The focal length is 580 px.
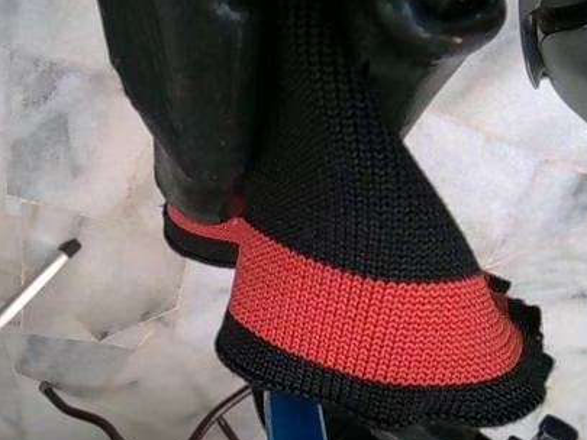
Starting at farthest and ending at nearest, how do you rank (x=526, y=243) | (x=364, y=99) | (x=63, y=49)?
(x=526, y=243) > (x=63, y=49) > (x=364, y=99)

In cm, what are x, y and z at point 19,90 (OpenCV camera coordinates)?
(-41.5, -19.7, 83.9)

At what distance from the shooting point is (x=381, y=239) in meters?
0.062

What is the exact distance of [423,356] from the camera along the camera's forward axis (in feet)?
0.211

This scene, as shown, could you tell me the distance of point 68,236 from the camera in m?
0.986

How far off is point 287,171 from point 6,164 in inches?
38.10

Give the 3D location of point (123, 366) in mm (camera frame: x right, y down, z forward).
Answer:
(-364, 316, 1176)

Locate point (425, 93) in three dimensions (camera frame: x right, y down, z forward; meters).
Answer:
(0.016, -0.015, 0.071)

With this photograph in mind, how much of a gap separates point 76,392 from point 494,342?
132.3cm

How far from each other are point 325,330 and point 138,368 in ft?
3.947

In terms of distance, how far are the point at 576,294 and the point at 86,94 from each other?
2.983ft

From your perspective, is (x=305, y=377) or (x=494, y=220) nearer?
(x=305, y=377)

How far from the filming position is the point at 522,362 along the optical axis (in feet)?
0.227

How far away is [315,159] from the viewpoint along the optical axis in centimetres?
6.2

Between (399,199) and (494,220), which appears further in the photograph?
(494,220)

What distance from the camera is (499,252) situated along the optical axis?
3.332ft

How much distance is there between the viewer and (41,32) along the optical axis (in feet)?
2.606

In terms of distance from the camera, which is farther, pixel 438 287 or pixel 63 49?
pixel 63 49

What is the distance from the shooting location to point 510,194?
0.949m

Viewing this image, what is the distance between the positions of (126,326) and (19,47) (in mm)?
561

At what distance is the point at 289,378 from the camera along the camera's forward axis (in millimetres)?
69

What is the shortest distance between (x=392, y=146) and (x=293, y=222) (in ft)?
0.045

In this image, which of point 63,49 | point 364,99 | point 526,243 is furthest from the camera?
point 526,243
